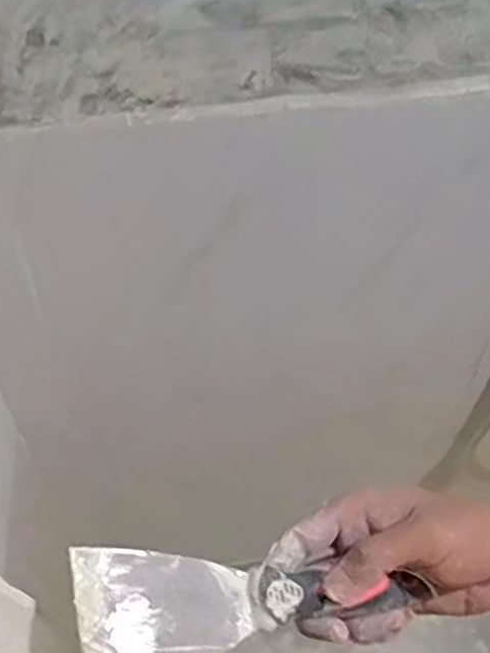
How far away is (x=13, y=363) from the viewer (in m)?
0.964

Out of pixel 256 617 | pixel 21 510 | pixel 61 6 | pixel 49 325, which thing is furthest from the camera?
pixel 21 510

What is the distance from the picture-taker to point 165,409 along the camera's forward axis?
1066 mm

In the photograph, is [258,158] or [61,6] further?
[258,158]

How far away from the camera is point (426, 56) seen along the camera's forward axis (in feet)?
2.506

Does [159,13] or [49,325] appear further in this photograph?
[49,325]

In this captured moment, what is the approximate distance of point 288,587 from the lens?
1.234 ft

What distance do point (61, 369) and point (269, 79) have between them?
46.6 centimetres

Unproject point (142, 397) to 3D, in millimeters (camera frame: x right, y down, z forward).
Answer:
(-147, 102, 1049)

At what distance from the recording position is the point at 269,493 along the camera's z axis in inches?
45.61

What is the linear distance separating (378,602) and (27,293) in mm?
634

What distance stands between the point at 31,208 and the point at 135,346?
9.64 inches

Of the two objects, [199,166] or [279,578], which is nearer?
[279,578]

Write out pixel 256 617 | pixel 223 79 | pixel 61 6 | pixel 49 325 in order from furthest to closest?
pixel 49 325 → pixel 223 79 → pixel 61 6 → pixel 256 617

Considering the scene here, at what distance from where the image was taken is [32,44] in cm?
68.9

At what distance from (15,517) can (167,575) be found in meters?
0.789

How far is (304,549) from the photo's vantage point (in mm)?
406

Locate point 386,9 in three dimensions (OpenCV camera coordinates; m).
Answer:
(0.129, -0.287, 0.726)

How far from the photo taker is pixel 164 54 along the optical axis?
0.714 metres

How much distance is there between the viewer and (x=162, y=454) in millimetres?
1113

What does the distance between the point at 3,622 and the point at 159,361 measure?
2.136 ft

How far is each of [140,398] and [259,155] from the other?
403mm

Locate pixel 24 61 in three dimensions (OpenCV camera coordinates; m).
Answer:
(-0.200, -0.237, 0.697)
